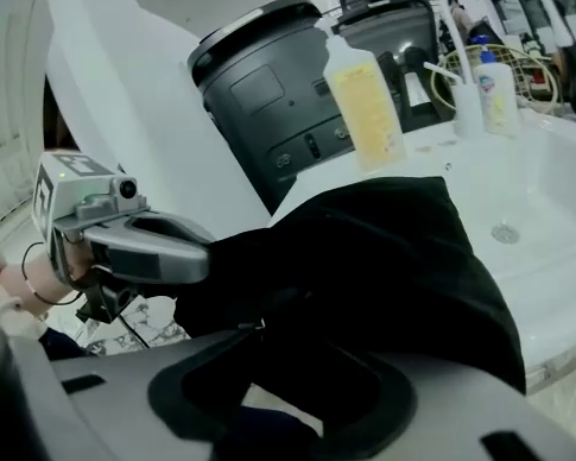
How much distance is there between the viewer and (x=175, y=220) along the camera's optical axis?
6.08 inches

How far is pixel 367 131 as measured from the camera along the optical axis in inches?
12.22

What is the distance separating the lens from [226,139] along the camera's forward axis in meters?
0.615

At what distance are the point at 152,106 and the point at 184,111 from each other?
0.345 feet

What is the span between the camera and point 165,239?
0.110 m

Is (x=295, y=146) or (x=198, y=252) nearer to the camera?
(x=198, y=252)

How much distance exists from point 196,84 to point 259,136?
317 millimetres

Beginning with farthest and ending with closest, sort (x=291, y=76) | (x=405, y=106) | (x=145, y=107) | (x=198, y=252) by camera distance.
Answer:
(x=405, y=106) → (x=291, y=76) → (x=145, y=107) → (x=198, y=252)

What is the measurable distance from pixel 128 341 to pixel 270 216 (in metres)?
0.660

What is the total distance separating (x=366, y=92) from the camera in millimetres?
266

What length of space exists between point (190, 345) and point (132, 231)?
10.0 cm

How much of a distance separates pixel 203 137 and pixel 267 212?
13.59 inches

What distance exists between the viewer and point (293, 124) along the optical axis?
0.560 m

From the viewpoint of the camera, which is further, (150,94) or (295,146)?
(295,146)

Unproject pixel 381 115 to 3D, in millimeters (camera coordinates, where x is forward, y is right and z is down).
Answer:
(286, 176, -216)

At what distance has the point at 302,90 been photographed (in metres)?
0.504

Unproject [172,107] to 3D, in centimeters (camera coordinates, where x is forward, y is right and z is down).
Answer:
(39.7, -31.8, -34.9)

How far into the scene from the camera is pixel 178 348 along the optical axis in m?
0.057

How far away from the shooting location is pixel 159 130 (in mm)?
354

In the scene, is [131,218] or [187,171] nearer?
[131,218]

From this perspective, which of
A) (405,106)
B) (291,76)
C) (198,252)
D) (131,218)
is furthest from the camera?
(405,106)

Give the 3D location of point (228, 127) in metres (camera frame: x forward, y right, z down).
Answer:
(0.588, -0.213, -0.376)

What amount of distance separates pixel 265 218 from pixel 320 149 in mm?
317
